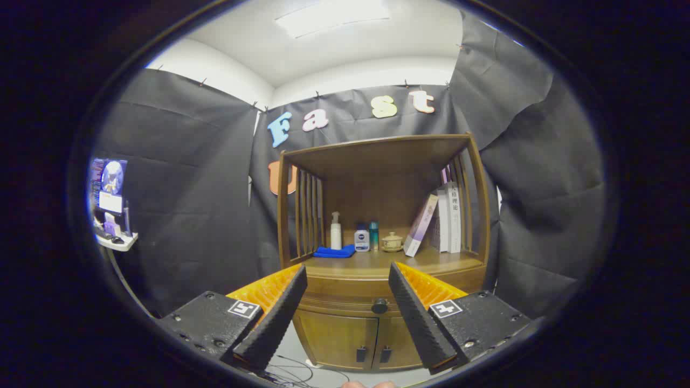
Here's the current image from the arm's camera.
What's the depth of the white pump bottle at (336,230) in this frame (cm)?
70.2
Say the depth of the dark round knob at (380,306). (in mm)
308
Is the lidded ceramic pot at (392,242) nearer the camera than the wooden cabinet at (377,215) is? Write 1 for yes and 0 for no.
1
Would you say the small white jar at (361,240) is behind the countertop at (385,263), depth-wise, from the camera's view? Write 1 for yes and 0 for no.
1
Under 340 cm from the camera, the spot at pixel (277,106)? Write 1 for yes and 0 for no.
1
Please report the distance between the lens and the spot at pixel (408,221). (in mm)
695
